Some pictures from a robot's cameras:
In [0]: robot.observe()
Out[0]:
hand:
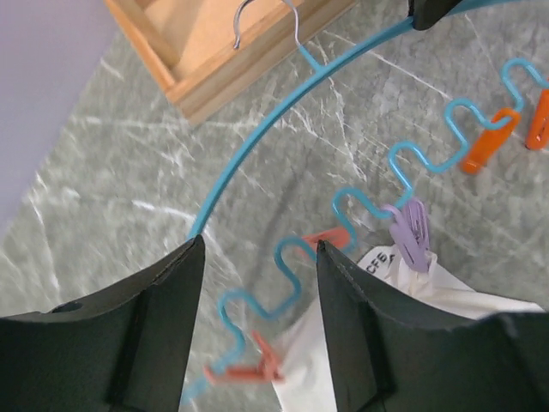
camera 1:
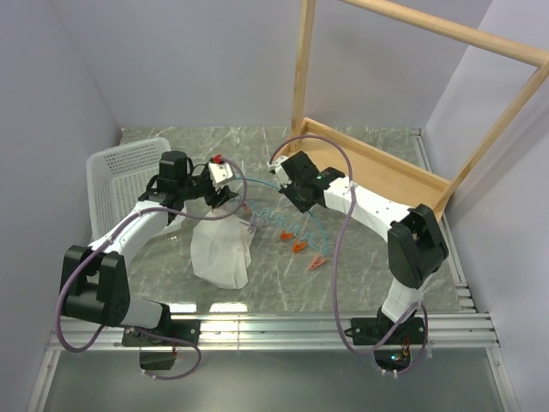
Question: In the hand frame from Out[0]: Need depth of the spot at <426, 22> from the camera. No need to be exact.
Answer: Seen from the camera, the spot at <426, 22> lies at a depth of 23 centimeters.

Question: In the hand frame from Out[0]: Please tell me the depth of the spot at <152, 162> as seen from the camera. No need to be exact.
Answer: In camera coordinates, the spot at <152, 162> has a depth of 39 centimeters.

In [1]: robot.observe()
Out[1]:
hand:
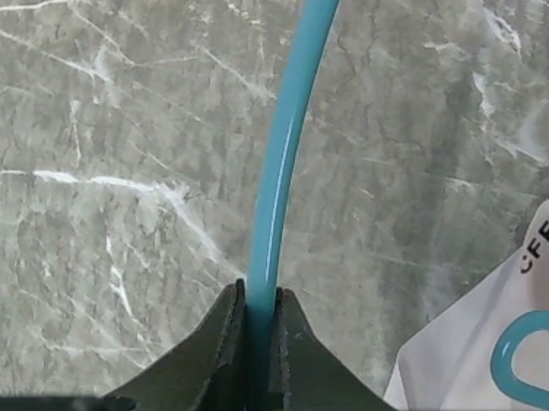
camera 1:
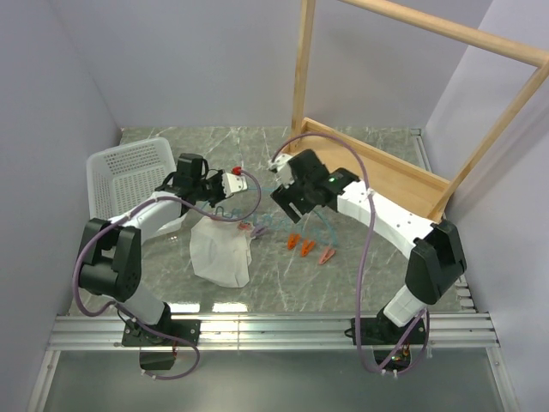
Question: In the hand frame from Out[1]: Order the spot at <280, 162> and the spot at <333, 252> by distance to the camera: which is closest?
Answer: Checking the spot at <280, 162> against the spot at <333, 252>, the one with less depth is the spot at <280, 162>.

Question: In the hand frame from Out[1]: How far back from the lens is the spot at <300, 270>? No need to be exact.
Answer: The depth of the spot at <300, 270> is 25 centimeters.

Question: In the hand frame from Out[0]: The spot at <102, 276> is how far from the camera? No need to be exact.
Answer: From the lens, the spot at <102, 276> is about 36 centimeters away.

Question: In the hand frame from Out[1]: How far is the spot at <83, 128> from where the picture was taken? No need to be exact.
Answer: The distance from the camera to the spot at <83, 128> comes out to 31 centimeters.

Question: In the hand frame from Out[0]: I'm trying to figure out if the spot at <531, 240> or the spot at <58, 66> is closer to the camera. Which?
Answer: Checking the spot at <531, 240> against the spot at <58, 66>, the one with less depth is the spot at <531, 240>.

